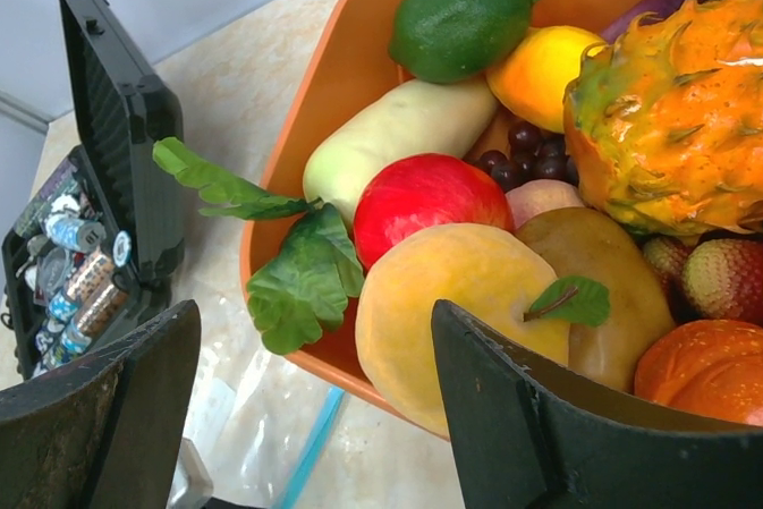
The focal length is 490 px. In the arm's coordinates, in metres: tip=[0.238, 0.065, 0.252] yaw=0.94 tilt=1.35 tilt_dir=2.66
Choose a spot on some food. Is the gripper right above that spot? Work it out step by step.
Food: at (691, 154)
Spot straight below the gripper: (358, 326)
Offset right in the image ≈ 0.113 m
Offset up in the image ≈ 0.059 m
Image right, in the arm's axes = (cos(yaw), sin(yaw)) = (cos(0.94), sin(0.94)) = (0.590, 0.808)
Image up, in the arm's axes = (-sin(yaw), cos(yaw)) = (-0.808, 0.590)
Move = offset right × image right + offset up × image up = 0.113 × (0.590, 0.808) + 0.059 × (-0.808, 0.590) = (0.019, 0.126) m
Goal = tip + move = (0.238, 0.065) + (0.019, 0.126) = (0.257, 0.191) m
Length of the move = √(0.019² + 0.126²) = 0.127 m
Lined up (within 0.02 m)? 0.127 ≥ 0.02, so no
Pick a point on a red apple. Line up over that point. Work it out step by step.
Red apple: at (430, 191)
Spot straight below the gripper: (358, 326)
Offset right in the image ≈ 0.016 m
Offset up in the image ≈ 0.071 m
Image right, in the arm's axes = (cos(yaw), sin(yaw)) = (cos(0.94), sin(0.94)) = (0.590, 0.808)
Image up, in the arm's axes = (-sin(yaw), cos(yaw)) = (-0.808, 0.590)
Move = offset right × image right + offset up × image up = 0.016 × (0.590, 0.808) + 0.071 × (-0.808, 0.590) = (-0.048, 0.055) m
Goal = tip + move = (0.238, 0.065) + (-0.048, 0.055) = (0.190, 0.120) m
Length of the move = √((-0.048)² + 0.055²) = 0.073 m
Lined up to begin with (within 0.02 m)? 0.073 ≥ 0.02, so no
